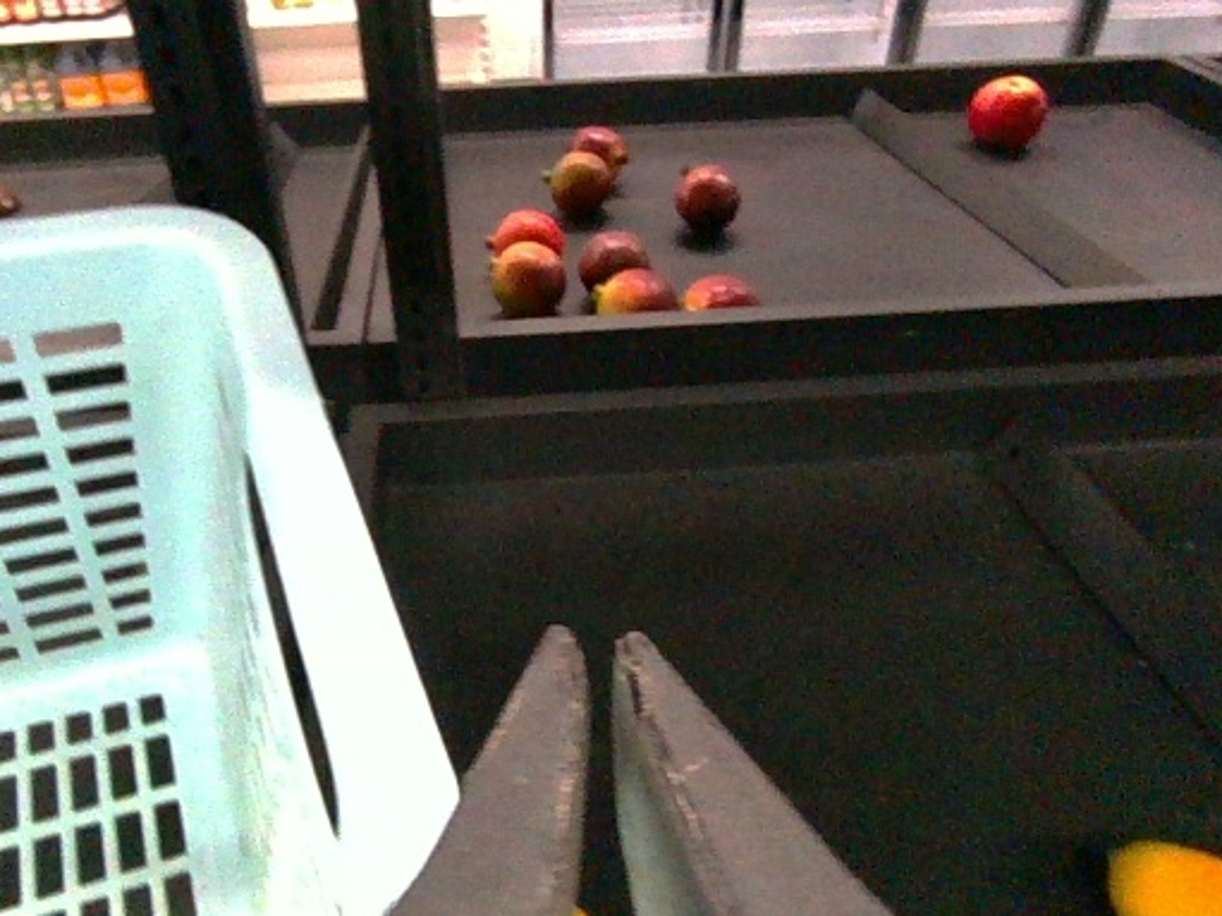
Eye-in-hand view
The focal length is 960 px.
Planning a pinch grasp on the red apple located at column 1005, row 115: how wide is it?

Roughly 0.10 meters.

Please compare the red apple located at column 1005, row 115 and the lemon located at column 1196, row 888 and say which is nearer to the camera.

The lemon, by the look of it.

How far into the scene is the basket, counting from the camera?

Maybe 0.31 meters.

